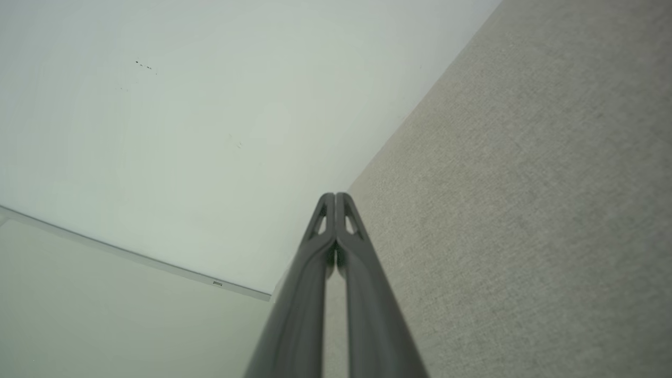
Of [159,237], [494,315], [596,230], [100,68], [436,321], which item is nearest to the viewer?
[596,230]

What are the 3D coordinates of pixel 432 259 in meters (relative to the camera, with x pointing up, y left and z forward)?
(-0.061, -0.083, 0.225)

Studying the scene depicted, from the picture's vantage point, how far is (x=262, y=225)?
0.860m

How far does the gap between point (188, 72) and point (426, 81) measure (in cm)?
52.5

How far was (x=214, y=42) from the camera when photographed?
0.532 meters

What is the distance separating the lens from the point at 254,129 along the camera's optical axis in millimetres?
647

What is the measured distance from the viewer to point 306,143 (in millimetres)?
662

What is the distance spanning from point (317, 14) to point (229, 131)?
343 mm

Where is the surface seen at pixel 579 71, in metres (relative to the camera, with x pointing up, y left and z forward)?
(0.081, -0.168, 0.171)

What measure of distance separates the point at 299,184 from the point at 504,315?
628 millimetres

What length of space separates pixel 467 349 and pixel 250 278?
3.341ft

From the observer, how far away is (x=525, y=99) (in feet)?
0.670

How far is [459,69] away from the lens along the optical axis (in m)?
0.312

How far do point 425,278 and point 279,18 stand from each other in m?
0.531

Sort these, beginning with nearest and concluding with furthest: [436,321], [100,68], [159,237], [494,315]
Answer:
[494,315], [436,321], [100,68], [159,237]

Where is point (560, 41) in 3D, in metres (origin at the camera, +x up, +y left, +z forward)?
(0.115, -0.175, 0.194)

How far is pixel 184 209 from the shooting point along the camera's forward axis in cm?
80.2

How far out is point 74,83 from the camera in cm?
55.6

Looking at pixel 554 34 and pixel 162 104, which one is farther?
pixel 162 104

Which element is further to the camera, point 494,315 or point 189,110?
point 189,110

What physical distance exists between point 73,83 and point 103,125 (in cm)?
10.8

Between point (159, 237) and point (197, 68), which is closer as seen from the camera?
point (197, 68)

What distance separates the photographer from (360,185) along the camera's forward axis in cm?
45.1
